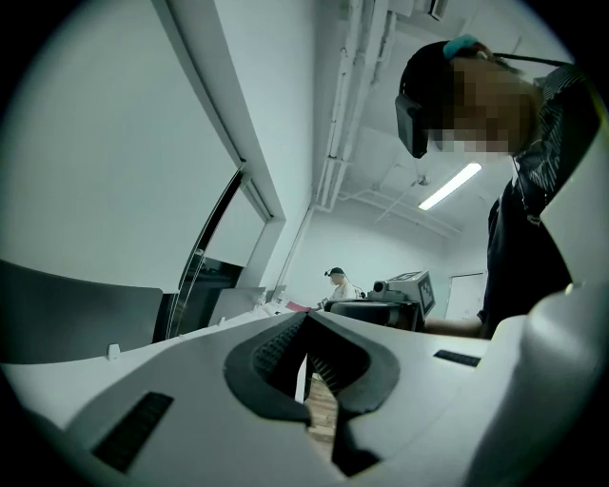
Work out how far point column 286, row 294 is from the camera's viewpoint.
240.6 cm.
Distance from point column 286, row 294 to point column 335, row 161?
219.5 cm.
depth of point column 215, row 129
49.6 cm.
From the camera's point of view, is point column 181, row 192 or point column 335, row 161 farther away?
Point column 335, row 161.
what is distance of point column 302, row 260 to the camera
256.2 cm.
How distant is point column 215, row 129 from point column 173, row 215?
43.0 cm.
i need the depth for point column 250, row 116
47.9 cm.
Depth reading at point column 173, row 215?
47.1 cm.
